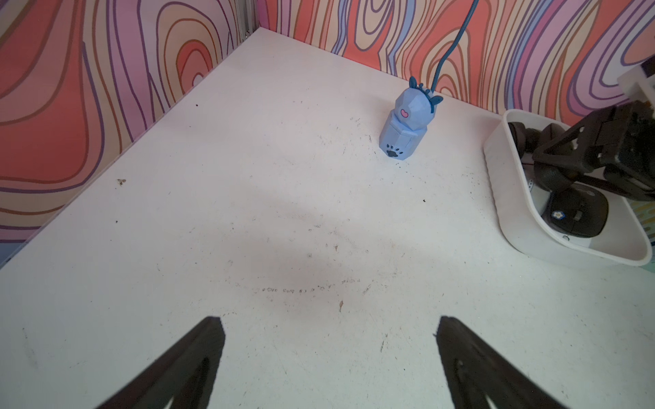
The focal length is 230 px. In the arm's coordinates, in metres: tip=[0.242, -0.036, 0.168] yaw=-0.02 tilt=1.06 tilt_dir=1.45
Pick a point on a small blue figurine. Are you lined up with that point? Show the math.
Small blue figurine: at (408, 120)
Where the gripper would land if lowered straight down: (298, 350)
Offset right in the picture: about 0.131 m
Offset up in the picture: about 0.261 m
Picture right, in the arm's axes = (cos(yaw), sin(yaw)) = (cos(-0.02), sin(-0.02)) = (1.000, -0.020)
Picture up, in the arm's axes = (-sin(yaw), cos(yaw)) = (0.020, 1.000)
Move = offset right * picture right + offset up * picture up = 0.131 * (1.000, -0.020) + 0.261 * (0.020, 1.000) = (0.136, 0.258) m
Target = tip + move = (0.242, -0.036) + (0.136, 0.258) = (0.378, 0.222) m
Distance to move = sqrt(0.136^2 + 0.258^2) = 0.292 m
Lined up (within 0.02 m)? 0.292 >= 0.02, so no
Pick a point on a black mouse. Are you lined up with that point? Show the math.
Black mouse: at (578, 208)
Where the gripper would land if lowered straight down: (298, 350)
Offset right in the picture: about 0.376 m
Offset up in the picture: about 0.160 m
Picture right, in the arm's axes = (cos(yaw), sin(yaw)) = (cos(-0.02), sin(-0.02)) = (1.000, -0.020)
Picture up, in the arm's axes = (-sin(yaw), cos(yaw)) = (0.020, 1.000)
Move = offset right * picture right + offset up * picture up = 0.376 * (1.000, -0.020) + 0.160 * (0.020, 1.000) = (0.379, 0.152) m
Target = tip + move = (0.242, -0.036) + (0.379, 0.152) = (0.621, 0.116) m
Distance to move = sqrt(0.379^2 + 0.152^2) = 0.408 m
Lined up (within 0.02 m)? 0.408 >= 0.02, so no
